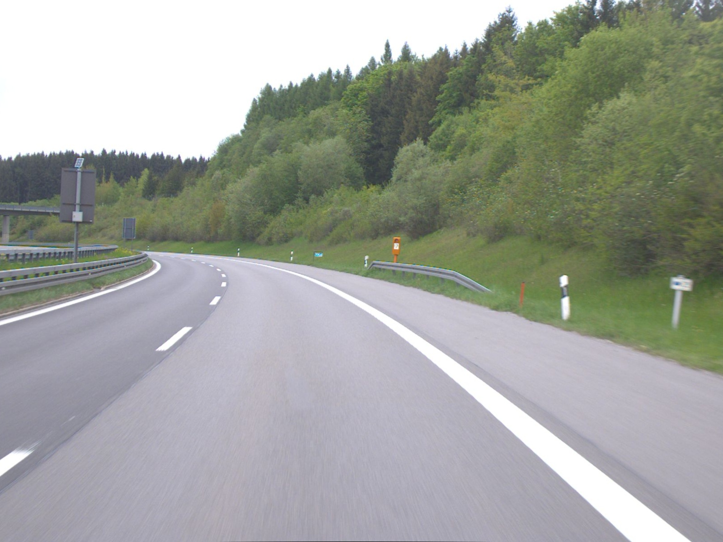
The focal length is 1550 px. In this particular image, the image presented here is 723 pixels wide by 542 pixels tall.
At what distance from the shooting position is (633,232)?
47.1m

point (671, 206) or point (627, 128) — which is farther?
point (627, 128)

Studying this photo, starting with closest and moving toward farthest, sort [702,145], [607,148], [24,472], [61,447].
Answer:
[24,472]
[61,447]
[702,145]
[607,148]

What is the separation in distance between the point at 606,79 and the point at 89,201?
23479 mm

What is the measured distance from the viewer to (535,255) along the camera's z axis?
6847 cm

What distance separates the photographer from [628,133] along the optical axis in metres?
61.8

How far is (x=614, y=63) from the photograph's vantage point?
69996 mm

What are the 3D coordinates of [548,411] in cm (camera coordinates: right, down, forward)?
(173, 129, 1438)

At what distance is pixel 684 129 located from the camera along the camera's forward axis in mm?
48064

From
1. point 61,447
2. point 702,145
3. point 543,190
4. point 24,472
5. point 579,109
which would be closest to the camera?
point 24,472

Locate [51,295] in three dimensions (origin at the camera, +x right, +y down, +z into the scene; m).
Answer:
(-7.90, 0.62, 39.37)

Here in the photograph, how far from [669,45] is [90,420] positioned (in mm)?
47621

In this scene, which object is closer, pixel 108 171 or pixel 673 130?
pixel 673 130

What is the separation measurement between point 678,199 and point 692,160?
776 cm

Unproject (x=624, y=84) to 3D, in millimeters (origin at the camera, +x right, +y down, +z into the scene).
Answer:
(11979, -8430, 70583)

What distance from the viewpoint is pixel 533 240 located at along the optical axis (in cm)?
7898

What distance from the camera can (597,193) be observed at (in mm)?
60983

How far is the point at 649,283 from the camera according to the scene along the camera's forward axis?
1769 inches

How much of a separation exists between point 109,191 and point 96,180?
2.27ft

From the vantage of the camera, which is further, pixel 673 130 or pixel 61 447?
pixel 673 130

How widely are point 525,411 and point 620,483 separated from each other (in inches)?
170

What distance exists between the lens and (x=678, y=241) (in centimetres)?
4010

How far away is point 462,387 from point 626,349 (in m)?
7.18
